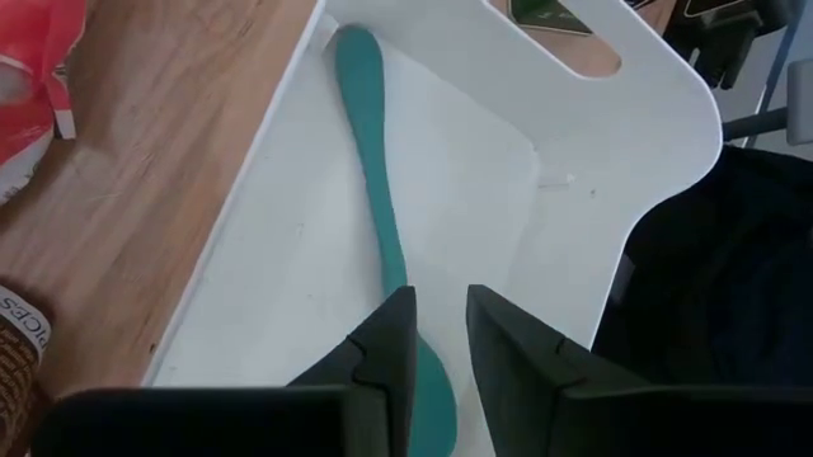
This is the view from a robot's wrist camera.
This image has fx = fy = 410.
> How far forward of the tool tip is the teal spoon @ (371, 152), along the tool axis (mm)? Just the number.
76
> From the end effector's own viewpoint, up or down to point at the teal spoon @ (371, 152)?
up
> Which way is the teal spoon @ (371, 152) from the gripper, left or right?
left
